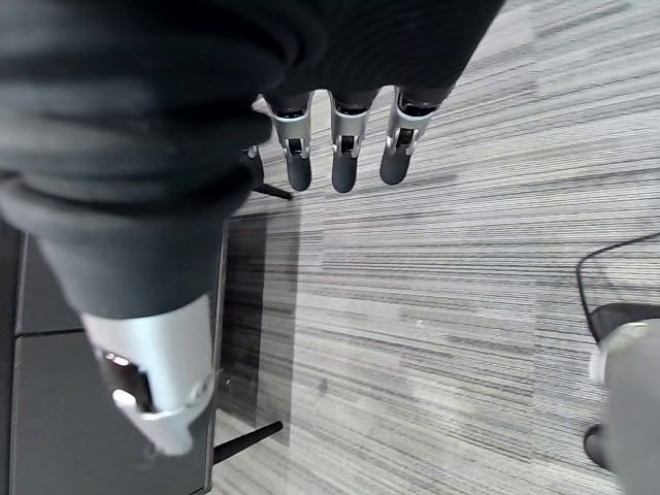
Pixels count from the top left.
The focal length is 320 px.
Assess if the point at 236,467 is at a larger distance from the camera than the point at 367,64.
yep
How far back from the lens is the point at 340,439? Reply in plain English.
The depth is 745mm.
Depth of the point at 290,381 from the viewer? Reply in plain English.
Close to 849mm.
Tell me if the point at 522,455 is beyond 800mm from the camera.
nope
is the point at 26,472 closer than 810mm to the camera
yep
